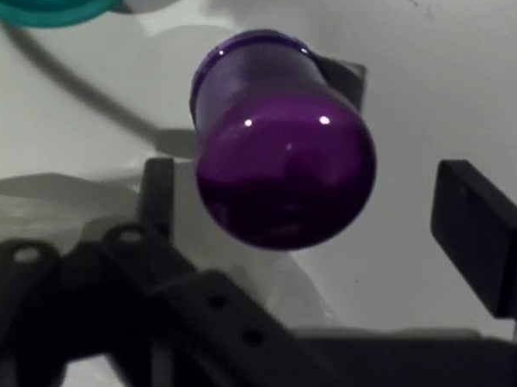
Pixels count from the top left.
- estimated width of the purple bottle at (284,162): 1.6 inches
